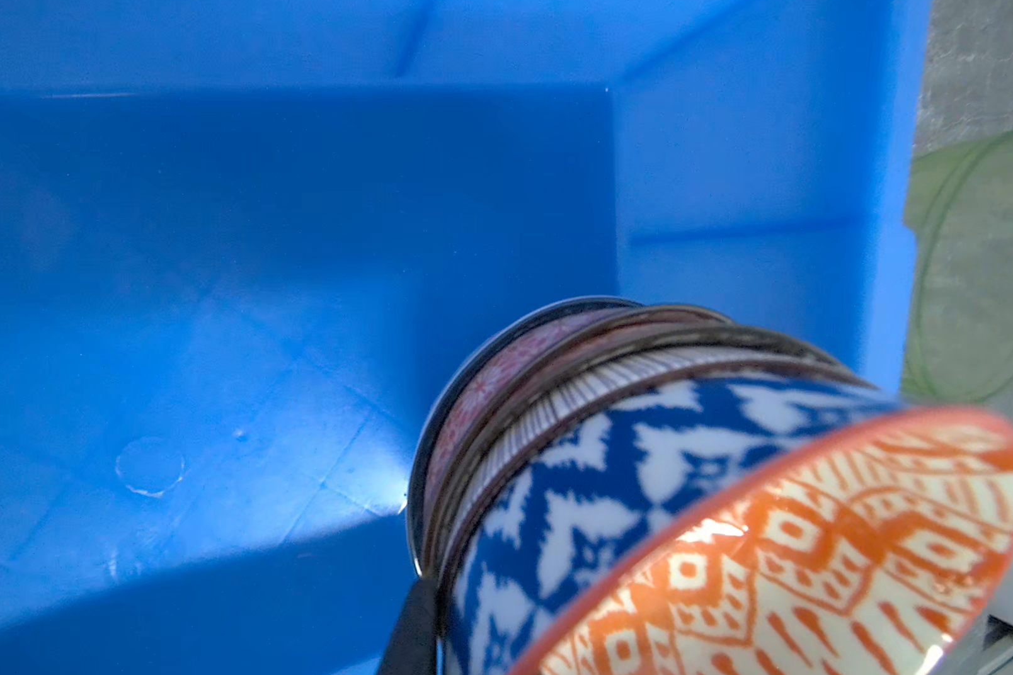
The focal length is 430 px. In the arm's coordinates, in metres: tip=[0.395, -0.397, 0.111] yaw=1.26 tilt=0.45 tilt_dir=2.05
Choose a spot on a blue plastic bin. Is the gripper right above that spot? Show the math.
Blue plastic bin: at (197, 218)
Going straight down, the gripper lands at: (379, 462)
Offset right in the image: about -0.058 m
Offset up in the image: about 0.087 m
Image right, in the arm's axes = (cos(yaw), sin(yaw)) = (cos(1.26), sin(1.26)) = (0.306, 0.952)
Image up, in the arm's axes = (-sin(yaw), cos(yaw)) = (-0.952, 0.306)
Move = offset right * image right + offset up * image up = -0.058 * (0.306, 0.952) + 0.087 * (-0.952, 0.306) = (-0.101, -0.029) m
Goal = tip + move = (0.395, -0.397) + (-0.101, -0.029) = (0.294, -0.426) m
Length of the move = sqrt((-0.101)^2 + (-0.029)^2) = 0.105 m
Lined up (within 0.02 m)? 0.105 >= 0.02, so no
